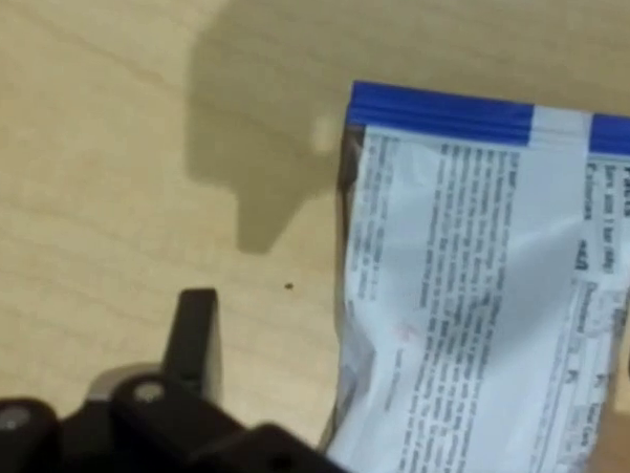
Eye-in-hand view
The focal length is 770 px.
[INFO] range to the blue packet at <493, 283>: 186 mm
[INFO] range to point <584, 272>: 183 mm
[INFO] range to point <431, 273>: 187 mm
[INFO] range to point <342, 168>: 190 mm
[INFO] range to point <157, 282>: 199 mm
